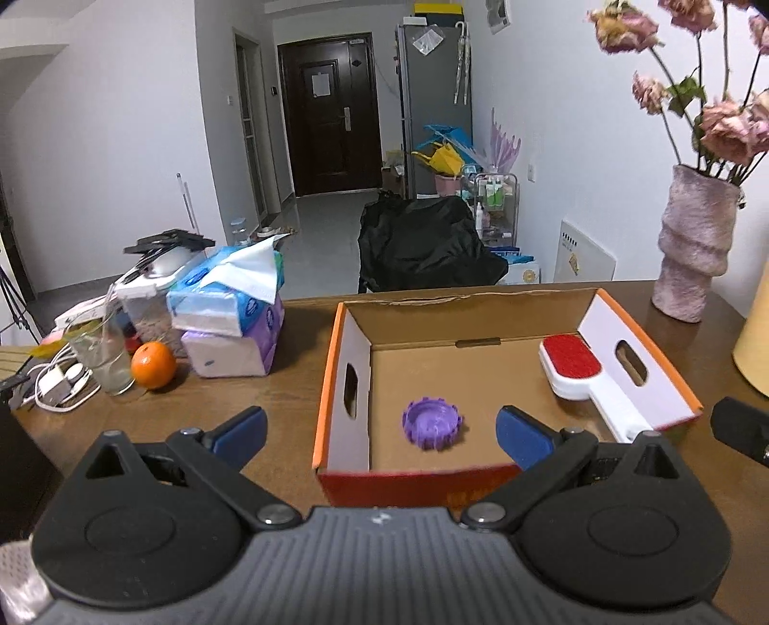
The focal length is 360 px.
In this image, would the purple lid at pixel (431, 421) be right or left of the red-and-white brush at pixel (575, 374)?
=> left
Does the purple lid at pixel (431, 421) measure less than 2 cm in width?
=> no
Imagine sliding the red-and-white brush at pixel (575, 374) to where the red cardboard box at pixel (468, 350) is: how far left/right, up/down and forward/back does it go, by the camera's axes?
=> 7.4 cm to the left / 1.4 cm up / 13.3 cm forward
